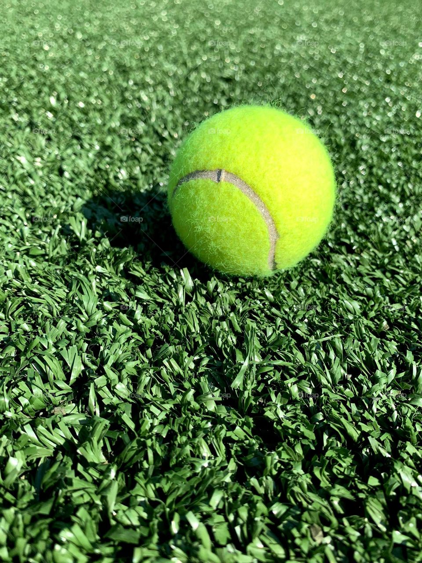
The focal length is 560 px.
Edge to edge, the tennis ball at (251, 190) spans 6.6 cm.
